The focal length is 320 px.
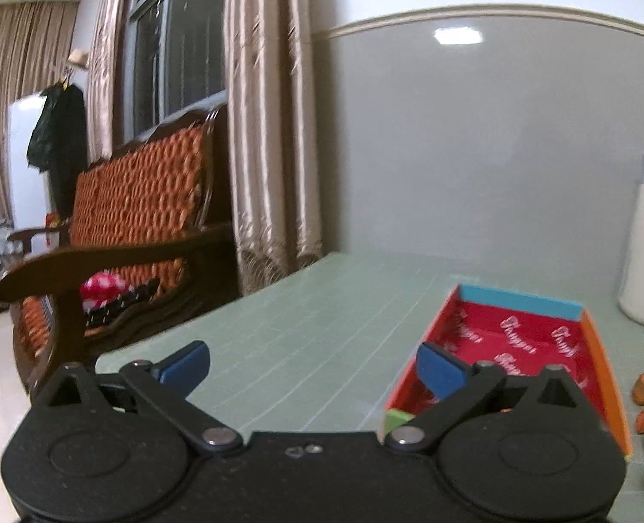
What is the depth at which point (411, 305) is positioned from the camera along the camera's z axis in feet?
1.45

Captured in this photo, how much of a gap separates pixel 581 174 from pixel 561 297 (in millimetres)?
228

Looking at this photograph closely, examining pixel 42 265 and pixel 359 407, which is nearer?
pixel 359 407

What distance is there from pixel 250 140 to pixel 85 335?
1.751ft

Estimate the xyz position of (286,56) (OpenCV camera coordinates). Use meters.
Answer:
(-0.078, -0.457, 0.606)

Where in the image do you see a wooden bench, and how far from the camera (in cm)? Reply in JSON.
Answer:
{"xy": [138, 218], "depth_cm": 93.7}

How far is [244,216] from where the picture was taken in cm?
70.6

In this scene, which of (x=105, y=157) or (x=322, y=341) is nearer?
(x=322, y=341)

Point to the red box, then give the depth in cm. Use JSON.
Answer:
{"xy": [532, 333], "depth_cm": 31.3}

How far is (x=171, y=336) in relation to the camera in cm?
35.9

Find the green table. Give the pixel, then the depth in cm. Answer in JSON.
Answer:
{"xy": [305, 333], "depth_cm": 37.7}

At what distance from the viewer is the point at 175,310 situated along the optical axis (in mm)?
711

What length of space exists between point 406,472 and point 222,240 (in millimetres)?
751

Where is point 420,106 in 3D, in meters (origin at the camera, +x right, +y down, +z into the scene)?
(0.200, -0.314, 0.574)

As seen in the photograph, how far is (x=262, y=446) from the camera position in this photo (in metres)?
0.06

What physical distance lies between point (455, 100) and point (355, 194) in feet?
1.00

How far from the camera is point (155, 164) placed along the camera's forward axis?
0.90 meters

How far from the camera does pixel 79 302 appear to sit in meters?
0.48

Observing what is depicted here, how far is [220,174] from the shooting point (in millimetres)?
757

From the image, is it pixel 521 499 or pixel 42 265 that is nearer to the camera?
pixel 521 499
